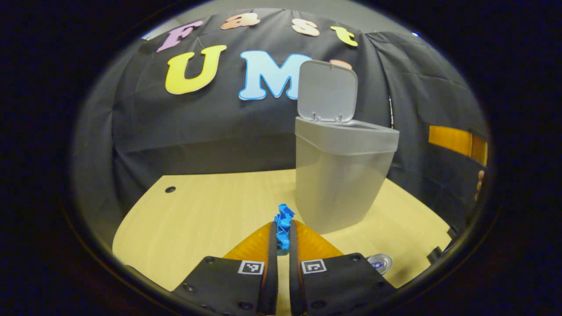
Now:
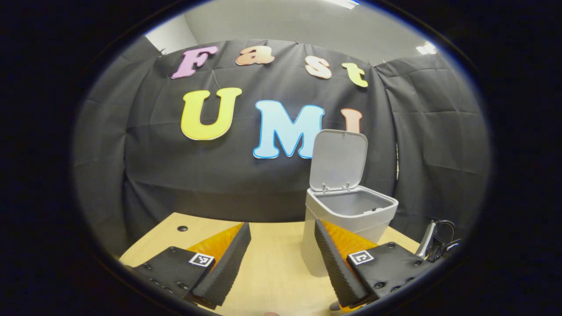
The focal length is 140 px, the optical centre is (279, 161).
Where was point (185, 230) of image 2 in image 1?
[173, 191]
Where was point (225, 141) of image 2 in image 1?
[209, 90]
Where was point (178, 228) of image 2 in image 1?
[166, 190]
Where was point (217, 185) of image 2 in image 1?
[203, 135]
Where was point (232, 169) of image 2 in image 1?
[217, 116]
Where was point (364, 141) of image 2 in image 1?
[353, 77]
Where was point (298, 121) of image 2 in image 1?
[285, 66]
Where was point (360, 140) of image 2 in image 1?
[349, 75]
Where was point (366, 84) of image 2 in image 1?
[356, 44]
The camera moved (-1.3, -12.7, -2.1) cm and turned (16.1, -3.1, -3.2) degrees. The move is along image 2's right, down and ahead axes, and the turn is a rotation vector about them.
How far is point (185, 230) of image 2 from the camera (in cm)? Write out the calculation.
In image 1: (173, 191)
Lens distortion: too large to triangulate
Depth by eye ≈ 49.7 cm
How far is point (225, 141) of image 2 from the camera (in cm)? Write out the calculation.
In image 1: (209, 90)
Lens distortion: too large to triangulate
Depth by eye ≈ 66.5 cm
